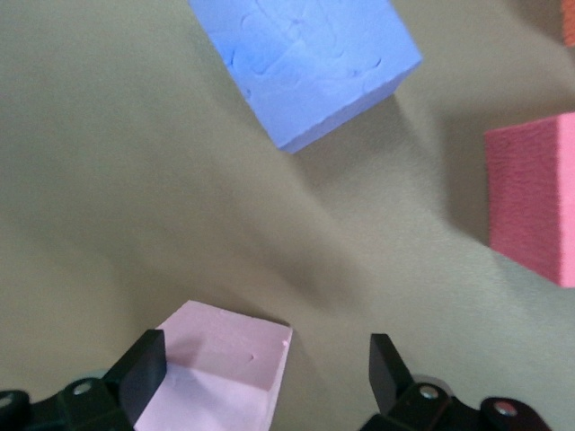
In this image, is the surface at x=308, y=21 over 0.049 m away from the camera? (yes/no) yes
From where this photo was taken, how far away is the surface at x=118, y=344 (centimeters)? about 21 cm
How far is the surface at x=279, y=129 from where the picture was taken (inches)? about 5 in
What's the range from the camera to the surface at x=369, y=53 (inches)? about 5 in
